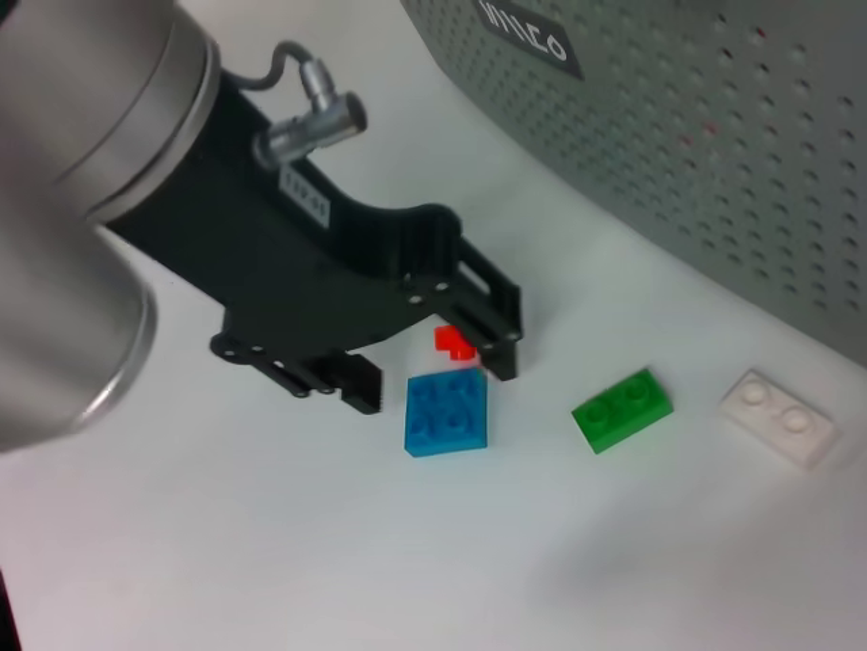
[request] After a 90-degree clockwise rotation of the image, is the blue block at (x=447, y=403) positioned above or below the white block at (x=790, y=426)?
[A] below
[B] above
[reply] B
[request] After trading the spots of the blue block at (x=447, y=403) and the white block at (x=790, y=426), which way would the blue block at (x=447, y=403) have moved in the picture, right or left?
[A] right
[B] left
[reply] A
